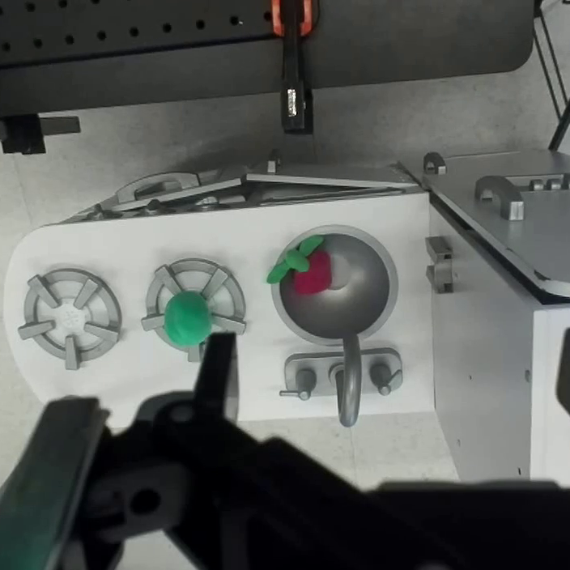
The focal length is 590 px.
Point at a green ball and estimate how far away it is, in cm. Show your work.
Position in the image: (189, 318)
Opposite edges: (187, 291), (187, 346)
Size in the image = 346 - 291 = 55 px
True size ≈ 6.7 cm
Distance = focal length * true size / size in the image = 590 * 6.7 / 55 = 71.9 cm
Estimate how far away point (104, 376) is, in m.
0.830
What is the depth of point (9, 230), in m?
1.291
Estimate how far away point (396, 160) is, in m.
1.147
